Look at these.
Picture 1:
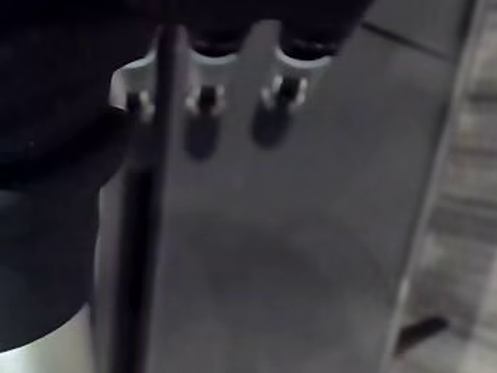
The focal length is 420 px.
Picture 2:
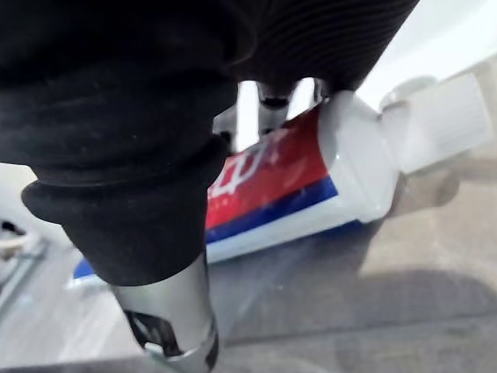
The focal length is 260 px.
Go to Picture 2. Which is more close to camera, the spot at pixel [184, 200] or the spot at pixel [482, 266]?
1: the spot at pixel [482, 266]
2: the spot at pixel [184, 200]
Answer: 2
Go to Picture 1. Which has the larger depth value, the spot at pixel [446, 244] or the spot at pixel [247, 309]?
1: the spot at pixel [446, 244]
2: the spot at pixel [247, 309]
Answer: 1
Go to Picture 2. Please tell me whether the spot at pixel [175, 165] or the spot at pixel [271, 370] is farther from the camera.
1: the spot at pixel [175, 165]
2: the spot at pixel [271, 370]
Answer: 2
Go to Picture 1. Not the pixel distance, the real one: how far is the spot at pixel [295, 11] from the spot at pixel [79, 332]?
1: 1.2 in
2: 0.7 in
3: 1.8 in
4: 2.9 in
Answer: 4
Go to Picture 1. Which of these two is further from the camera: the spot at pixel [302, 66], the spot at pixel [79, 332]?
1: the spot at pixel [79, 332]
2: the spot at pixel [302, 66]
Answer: 2
